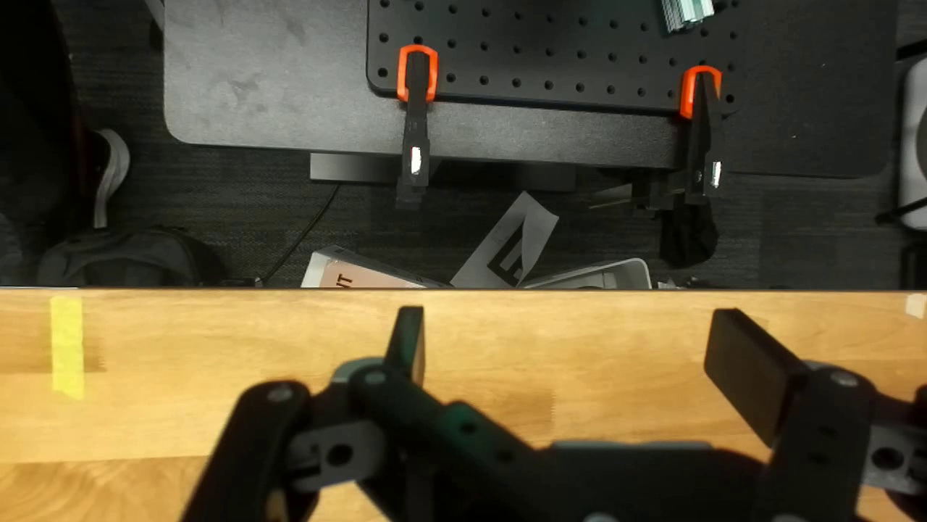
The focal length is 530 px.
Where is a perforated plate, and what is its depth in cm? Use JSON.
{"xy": [542, 53], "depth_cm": 48.7}
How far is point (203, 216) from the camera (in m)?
1.201
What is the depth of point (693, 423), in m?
0.535
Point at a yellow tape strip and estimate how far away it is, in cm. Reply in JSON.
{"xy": [66, 307], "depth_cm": 45.2}
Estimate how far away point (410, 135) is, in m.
0.448
